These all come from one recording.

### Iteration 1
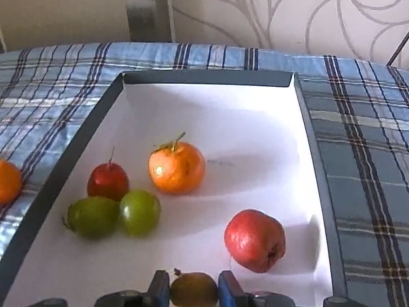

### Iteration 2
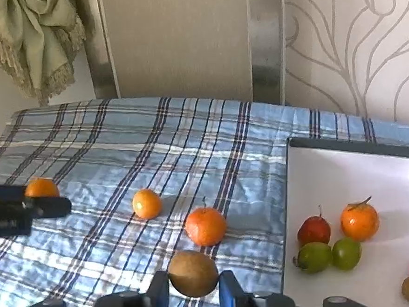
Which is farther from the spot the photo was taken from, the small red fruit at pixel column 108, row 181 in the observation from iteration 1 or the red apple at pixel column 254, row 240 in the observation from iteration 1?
the small red fruit

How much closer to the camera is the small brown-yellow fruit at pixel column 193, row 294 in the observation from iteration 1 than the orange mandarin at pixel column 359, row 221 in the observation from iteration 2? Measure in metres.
0.159 meters

